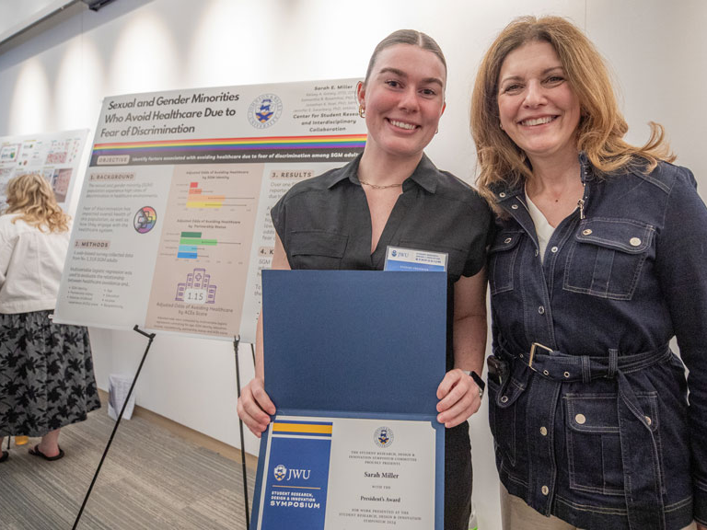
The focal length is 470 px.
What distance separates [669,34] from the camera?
1.53 m

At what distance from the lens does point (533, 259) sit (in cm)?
101

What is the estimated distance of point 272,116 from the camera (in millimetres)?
1926

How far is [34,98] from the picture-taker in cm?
505

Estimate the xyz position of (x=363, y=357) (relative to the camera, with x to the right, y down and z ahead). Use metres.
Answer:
(0.02, 0.18, 0.91)

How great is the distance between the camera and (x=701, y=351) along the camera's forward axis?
0.88 meters

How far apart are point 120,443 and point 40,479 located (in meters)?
0.52

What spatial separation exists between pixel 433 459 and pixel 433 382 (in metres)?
0.14

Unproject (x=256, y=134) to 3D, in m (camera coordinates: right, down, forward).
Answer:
(-0.39, -0.53, 1.94)

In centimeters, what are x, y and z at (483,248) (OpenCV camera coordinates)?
(32, -4, 114)

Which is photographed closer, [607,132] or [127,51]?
[607,132]

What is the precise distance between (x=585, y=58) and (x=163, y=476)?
2.94 m

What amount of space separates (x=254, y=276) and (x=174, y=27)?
261cm

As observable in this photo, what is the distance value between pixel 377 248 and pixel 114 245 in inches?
55.4

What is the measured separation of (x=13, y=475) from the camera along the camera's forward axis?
2822 millimetres

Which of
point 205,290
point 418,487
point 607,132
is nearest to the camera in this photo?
point 418,487

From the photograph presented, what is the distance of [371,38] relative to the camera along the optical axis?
2.42 metres

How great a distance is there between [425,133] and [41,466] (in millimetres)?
3134

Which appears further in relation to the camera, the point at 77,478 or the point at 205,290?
the point at 77,478

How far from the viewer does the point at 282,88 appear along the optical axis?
1941 millimetres

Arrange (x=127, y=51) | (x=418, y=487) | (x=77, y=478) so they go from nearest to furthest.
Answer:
(x=418, y=487)
(x=77, y=478)
(x=127, y=51)

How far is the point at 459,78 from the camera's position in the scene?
6.90 ft

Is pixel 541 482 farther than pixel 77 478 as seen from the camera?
No
